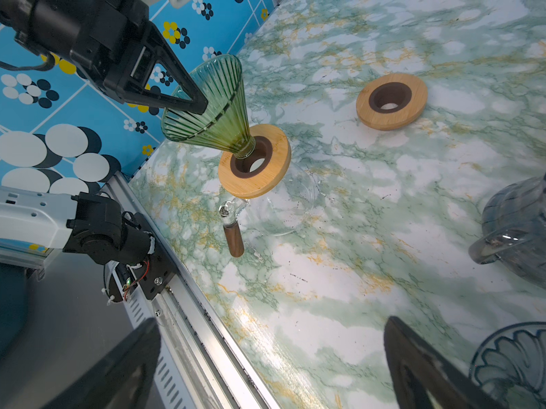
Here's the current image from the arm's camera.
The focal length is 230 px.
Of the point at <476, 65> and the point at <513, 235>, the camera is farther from the point at <476, 65>.
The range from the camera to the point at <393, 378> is 3.4 inches.
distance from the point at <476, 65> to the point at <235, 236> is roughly 17.3 inches
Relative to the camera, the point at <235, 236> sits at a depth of 12.4 inches.
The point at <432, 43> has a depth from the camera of 15.6 inches.
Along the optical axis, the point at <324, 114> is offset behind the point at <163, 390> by 3.5 inches.
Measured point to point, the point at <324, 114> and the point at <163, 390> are 19.6 inches apart.
